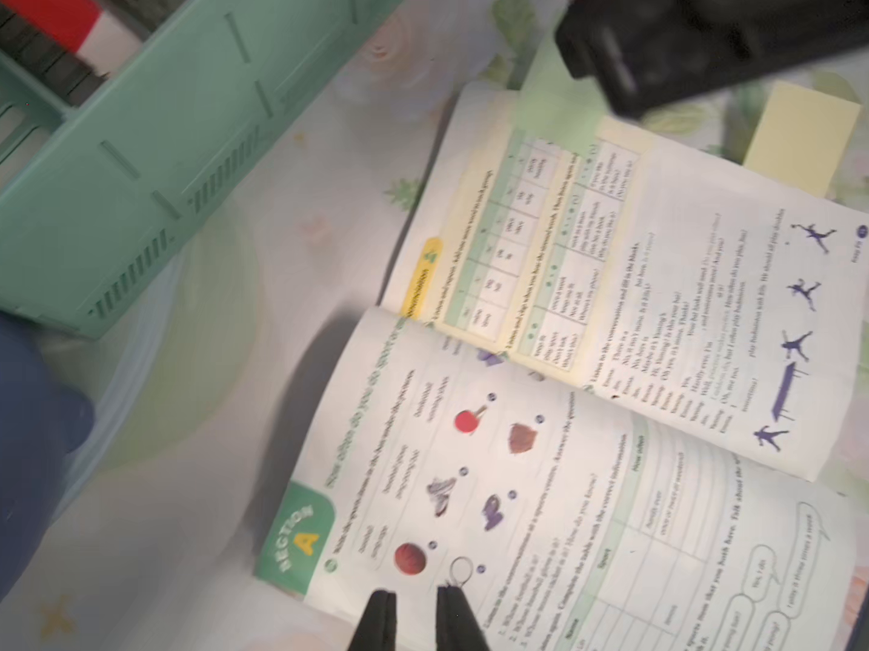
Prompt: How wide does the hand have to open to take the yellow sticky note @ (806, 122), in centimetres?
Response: About 5.1 cm, judging by the image.

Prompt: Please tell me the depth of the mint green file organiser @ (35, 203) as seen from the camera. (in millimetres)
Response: It's 162 mm away.

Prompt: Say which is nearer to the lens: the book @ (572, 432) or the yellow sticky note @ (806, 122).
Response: The book is nearer.

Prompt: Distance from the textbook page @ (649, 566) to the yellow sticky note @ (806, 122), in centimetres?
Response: About 26.8 cm apart.

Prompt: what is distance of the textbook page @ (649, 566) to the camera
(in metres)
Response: Maybe 0.196 m.

